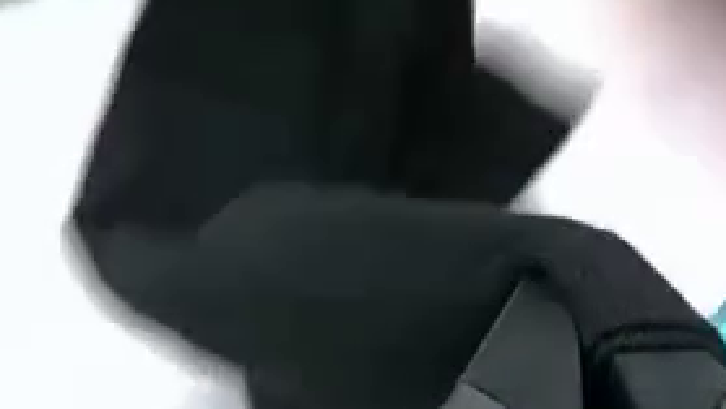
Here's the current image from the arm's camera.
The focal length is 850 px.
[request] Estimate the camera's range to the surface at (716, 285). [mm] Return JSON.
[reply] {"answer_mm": 461}
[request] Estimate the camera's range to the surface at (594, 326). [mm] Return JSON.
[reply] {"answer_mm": 86}
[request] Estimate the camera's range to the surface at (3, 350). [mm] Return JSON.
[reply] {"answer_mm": 490}
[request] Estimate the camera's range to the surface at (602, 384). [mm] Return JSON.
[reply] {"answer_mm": 80}
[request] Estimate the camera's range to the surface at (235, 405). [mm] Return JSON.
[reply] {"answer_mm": 456}
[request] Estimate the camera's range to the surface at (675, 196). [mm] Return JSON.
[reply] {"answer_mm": 502}
